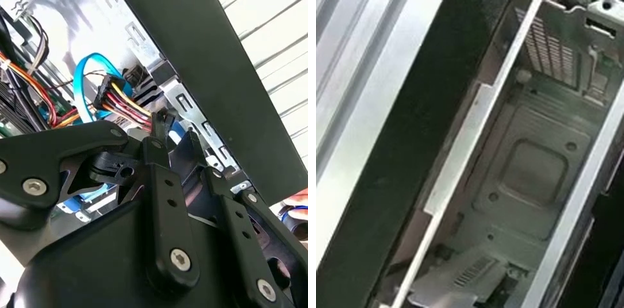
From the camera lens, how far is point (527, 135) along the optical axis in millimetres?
333

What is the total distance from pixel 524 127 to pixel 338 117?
11.9 cm

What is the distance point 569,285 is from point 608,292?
1.3 cm

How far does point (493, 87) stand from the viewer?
0.171m

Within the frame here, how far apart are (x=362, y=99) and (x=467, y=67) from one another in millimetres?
202

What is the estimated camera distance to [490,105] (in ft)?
0.562

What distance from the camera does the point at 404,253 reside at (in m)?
0.172

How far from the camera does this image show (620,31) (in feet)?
0.584

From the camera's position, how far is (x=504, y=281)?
278mm

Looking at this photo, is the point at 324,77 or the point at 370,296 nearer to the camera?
the point at 370,296

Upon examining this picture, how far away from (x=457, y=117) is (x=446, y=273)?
0.095 m

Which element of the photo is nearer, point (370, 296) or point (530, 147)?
point (370, 296)

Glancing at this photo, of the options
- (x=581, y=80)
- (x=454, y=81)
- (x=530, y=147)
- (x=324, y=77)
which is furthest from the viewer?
(x=324, y=77)

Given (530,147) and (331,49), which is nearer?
(530,147)

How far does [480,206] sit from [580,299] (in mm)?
162

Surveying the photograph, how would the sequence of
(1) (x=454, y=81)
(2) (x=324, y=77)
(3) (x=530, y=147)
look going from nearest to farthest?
(1) (x=454, y=81), (3) (x=530, y=147), (2) (x=324, y=77)

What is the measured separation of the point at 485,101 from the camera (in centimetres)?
17.1

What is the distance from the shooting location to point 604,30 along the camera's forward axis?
18.5cm

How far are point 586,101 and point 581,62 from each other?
0.087 metres

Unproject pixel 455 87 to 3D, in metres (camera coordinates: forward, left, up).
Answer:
(0.166, 0.004, 0.020)

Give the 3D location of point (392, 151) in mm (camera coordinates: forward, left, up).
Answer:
(168, 23, 1)

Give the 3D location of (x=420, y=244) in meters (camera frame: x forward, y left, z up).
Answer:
(0.177, 0.015, -0.029)

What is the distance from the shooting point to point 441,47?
6.60 inches
